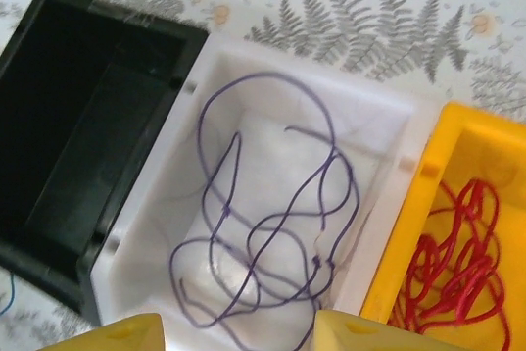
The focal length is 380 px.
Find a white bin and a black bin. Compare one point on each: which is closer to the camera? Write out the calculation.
White bin: at (358, 86), depth ≈ 18.3 cm
Black bin: at (65, 165), depth ≈ 29.1 cm
Compare the depths: 18.3 < 29.1
Answer: white bin
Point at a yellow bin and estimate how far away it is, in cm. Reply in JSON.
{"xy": [486, 155], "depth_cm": 17.6}
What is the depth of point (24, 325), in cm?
27.2
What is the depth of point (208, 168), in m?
0.255
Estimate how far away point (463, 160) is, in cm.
18.7
